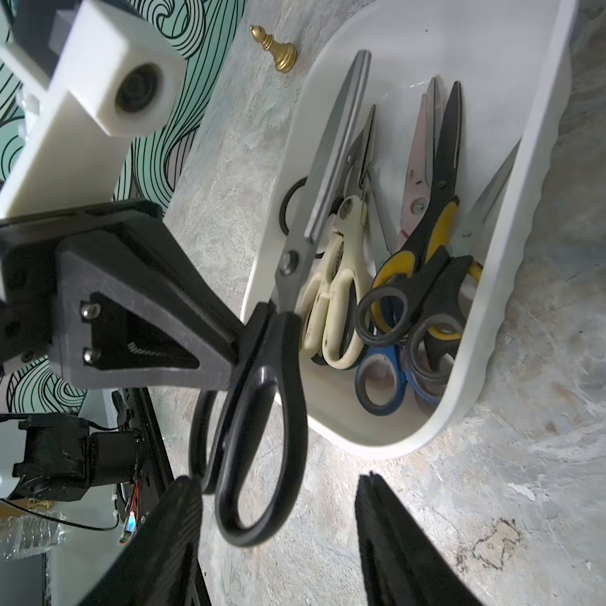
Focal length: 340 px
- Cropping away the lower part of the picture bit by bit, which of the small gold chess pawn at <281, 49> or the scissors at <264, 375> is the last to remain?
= the small gold chess pawn
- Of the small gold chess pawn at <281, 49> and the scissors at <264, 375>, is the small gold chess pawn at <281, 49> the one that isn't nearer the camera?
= yes
